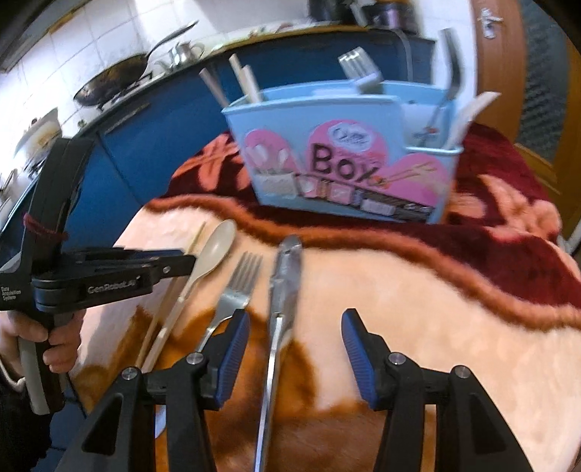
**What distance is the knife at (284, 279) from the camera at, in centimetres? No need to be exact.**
Roughly 17 centimetres

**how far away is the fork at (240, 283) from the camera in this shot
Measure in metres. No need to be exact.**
Roughly 0.18 metres

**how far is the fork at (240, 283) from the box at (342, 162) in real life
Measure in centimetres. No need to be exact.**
Roughly 12 centimetres

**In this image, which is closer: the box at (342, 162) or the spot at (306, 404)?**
The spot at (306, 404)

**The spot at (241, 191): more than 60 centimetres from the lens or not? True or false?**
False

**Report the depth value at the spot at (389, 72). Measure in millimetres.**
Roughly 829 millimetres

